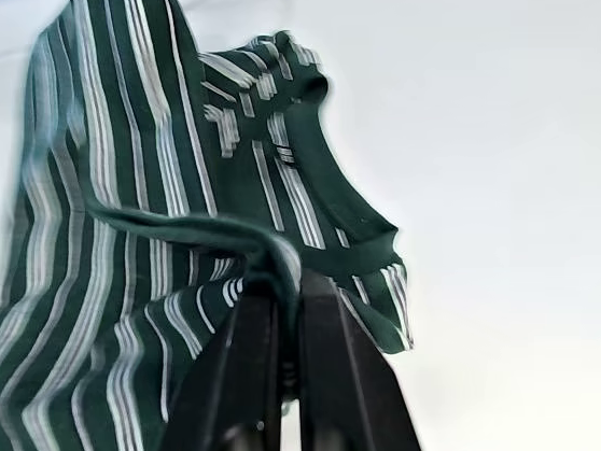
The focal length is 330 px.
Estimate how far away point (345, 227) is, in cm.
19.8
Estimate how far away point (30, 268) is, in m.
0.200
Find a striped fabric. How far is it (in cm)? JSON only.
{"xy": [180, 175], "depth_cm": 20.5}
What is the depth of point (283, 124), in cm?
23.0
